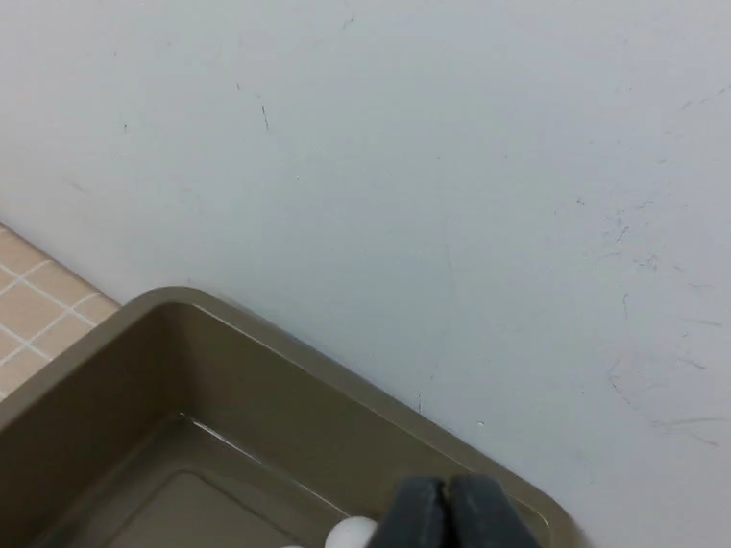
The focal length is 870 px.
How far away does pixel <250, 522> sit from the point where this was shot? -> 0.542 metres.
In three-dimensional space, how far apart are pixel <228, 408> and pixel <420, 101>? -> 0.282 metres.
Which one is closer to the lens, pixel <231, 245> or pixel <600, 194>, in this image? -> Pixel <600, 194>.
distance pixel <158, 335> and pixel <600, 194> -> 0.309 metres.
Estimate the distance from the camera to pixel <228, 408>. -> 0.570 metres.
How far away does pixel <549, 389> sit from the point where this was shot? -> 0.423 metres.
